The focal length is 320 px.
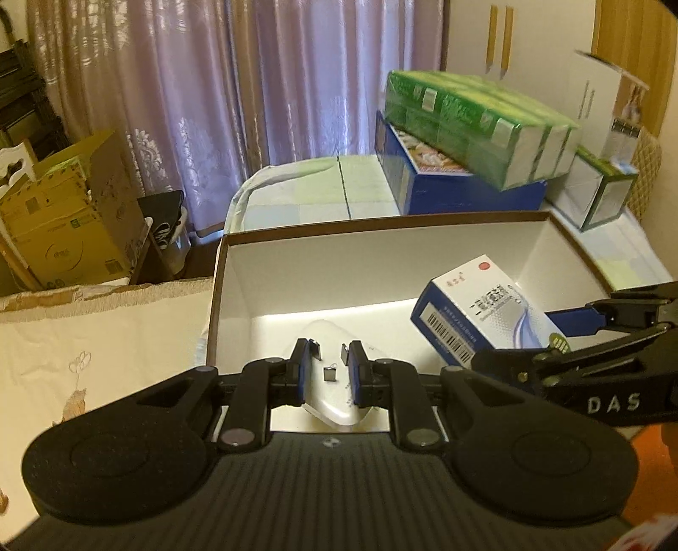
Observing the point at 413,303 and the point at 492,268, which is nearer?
the point at 492,268

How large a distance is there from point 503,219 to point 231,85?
4.046 ft

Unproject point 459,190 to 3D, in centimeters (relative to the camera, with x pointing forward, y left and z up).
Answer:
(39.7, -17.5, 10.8)

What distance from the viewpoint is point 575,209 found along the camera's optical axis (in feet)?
1.47

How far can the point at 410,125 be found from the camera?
457 millimetres

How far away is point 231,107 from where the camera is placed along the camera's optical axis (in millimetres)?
1178

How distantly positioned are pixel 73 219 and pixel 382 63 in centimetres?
125.7

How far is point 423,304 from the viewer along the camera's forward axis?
0.631 feet

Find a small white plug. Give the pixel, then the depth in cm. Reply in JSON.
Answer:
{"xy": [334, 402], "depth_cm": 12.9}

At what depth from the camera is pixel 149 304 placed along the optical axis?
69.1 cm

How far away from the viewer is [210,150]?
1321mm

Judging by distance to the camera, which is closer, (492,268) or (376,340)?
(492,268)

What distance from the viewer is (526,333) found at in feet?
0.52

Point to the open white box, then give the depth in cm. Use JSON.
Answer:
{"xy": [381, 271], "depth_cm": 31.0}

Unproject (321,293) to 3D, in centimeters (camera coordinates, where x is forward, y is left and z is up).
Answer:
(32.2, 1.0, -2.5)

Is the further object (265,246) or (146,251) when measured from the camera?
(146,251)

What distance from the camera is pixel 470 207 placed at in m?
0.41

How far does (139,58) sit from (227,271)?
4.363ft

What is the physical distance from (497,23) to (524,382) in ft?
3.62
